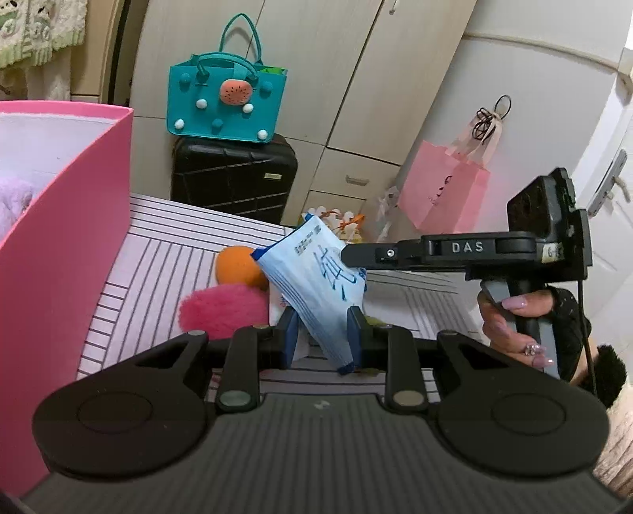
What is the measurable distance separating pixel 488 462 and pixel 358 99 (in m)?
1.035

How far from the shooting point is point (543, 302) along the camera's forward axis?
6.78 inches

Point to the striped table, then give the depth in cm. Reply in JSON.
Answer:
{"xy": [166, 261], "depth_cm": 21.9}

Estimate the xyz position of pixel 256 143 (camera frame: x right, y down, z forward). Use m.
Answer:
(-0.174, -0.279, 0.774)

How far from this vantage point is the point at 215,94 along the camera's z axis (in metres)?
0.632

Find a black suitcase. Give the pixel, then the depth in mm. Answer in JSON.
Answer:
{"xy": [234, 178], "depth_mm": 762}

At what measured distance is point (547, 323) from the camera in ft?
0.579

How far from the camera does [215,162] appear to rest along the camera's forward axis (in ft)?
2.353

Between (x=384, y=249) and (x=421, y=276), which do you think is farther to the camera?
(x=421, y=276)

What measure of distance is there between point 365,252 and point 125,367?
169mm

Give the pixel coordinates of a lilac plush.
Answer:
(14, 198)

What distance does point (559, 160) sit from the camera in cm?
50.6

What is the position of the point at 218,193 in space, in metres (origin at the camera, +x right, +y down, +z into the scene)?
(-0.279, -0.138, 0.777)

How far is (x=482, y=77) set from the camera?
30.11 inches

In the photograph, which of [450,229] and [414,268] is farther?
[450,229]

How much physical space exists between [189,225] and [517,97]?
2.892ft

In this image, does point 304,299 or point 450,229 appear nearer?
point 304,299

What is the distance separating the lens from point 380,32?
0.764 metres

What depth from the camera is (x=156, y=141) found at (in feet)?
2.710

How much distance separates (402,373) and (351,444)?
0.107ft
